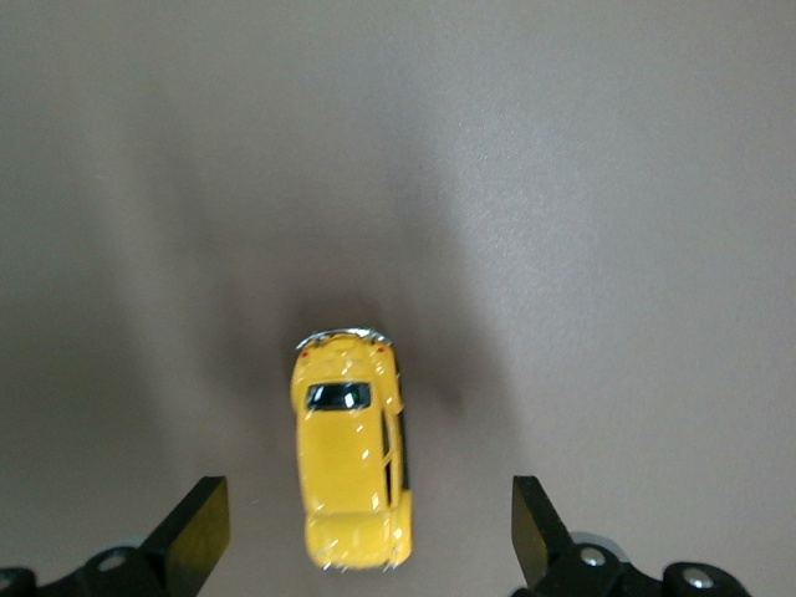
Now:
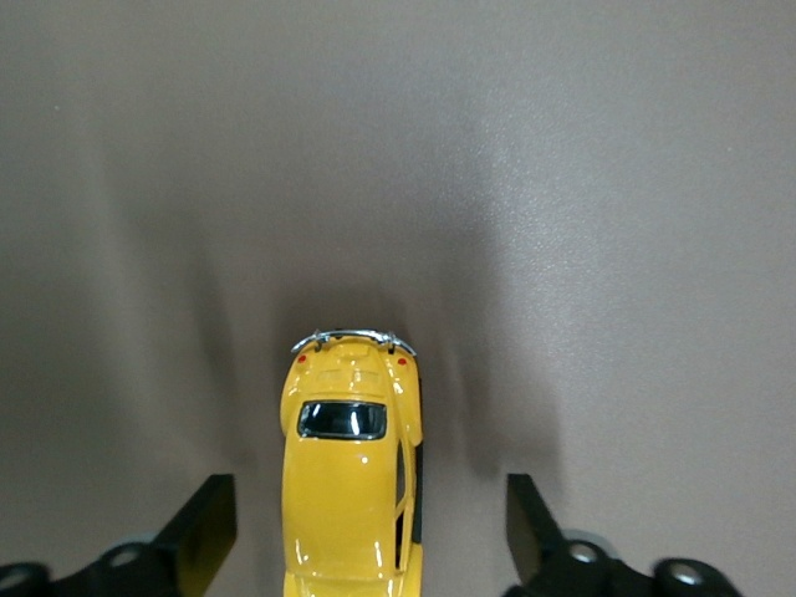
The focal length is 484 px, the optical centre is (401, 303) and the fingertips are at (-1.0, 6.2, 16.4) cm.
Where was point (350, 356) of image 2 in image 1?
[341, 349]
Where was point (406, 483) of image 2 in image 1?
[390, 441]
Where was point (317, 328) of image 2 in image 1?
[315, 329]
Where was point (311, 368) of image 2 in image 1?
[312, 361]
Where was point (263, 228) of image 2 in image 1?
[267, 241]
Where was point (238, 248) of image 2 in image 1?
[248, 259]
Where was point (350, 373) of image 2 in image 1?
[342, 362]
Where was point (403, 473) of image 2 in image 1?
[387, 433]
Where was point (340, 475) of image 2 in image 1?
[339, 440]
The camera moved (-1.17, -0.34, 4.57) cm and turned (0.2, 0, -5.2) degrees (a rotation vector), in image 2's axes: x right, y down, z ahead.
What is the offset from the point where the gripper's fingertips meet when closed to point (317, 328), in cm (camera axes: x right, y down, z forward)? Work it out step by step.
Same point in image 1: (315, 329)
Lens distortion: small
Corrected for the turn = (315, 329) rotated by (-0.2, 0, 5.2) degrees = (313, 323)
Parallax in y = 323 − 328 = -5 px, too small to triangulate
Depth ≈ 16.8 cm
Right of the camera = (x − centre x) × depth / focal length = (317 − 401) × 16.8 / 484 = -2.9 cm
Down from the camera = (y − centre y) × depth / focal length = (328 − 303) × 16.8 / 484 = 0.9 cm
Offset = (right, down, depth) − fingertips = (-2.9, 0.9, 16.8) − (-1.0, 6.2, 16.4) = (-1.9, -5.3, 0.4) cm
Would closing now pinch that exact spot? no
